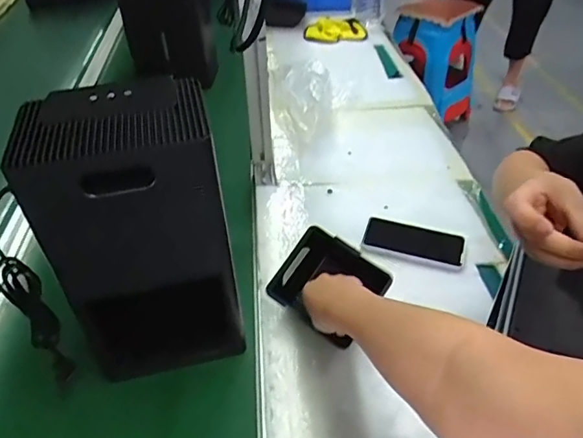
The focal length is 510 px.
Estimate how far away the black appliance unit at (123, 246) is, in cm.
61.8
